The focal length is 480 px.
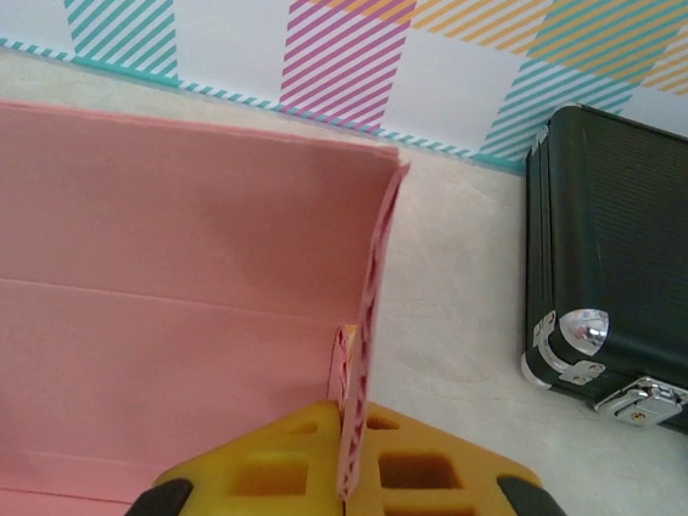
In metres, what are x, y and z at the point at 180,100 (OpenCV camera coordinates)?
(-0.125, -0.121, 0.360)

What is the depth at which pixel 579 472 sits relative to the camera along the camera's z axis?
24.3 cm

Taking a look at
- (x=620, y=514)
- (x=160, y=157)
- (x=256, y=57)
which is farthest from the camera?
(x=256, y=57)

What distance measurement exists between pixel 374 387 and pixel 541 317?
9.6cm

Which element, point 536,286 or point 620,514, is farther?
point 536,286

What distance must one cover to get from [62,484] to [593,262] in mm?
255

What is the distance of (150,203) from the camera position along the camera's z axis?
0.092 metres

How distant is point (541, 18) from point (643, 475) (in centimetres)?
28.5

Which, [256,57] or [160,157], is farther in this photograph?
[256,57]

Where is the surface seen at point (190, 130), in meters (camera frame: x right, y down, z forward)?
(-0.026, -0.022, 0.080)

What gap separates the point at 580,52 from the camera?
1.104 feet

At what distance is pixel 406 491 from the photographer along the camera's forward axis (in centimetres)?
6.1

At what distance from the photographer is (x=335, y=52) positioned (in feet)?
1.179

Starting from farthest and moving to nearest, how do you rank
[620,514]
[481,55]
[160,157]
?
[481,55], [620,514], [160,157]

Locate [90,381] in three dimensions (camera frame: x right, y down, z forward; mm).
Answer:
(-73, 35, 136)

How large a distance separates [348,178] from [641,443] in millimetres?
262

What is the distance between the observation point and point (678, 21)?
1.027ft

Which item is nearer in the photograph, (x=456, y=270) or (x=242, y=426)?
(x=242, y=426)

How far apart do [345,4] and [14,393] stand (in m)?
0.306

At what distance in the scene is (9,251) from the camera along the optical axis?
0.104 meters

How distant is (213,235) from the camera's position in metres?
0.097

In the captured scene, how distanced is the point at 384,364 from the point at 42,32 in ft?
1.232

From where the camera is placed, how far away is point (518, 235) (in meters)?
0.341
